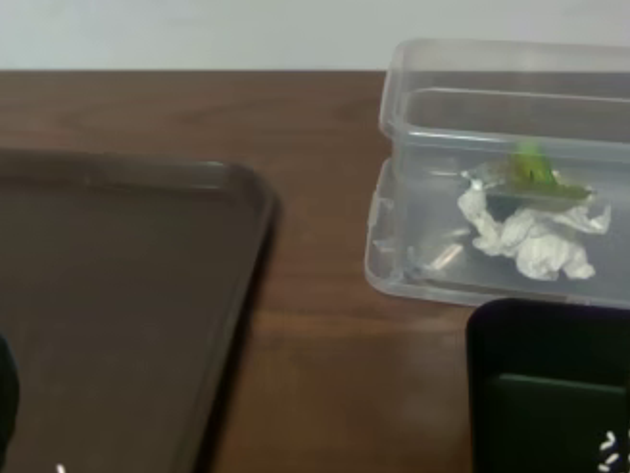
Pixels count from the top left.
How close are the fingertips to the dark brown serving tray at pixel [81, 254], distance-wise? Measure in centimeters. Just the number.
31.2
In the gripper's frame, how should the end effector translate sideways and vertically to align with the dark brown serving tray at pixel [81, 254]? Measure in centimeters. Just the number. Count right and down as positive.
(-13.8, 13.6)
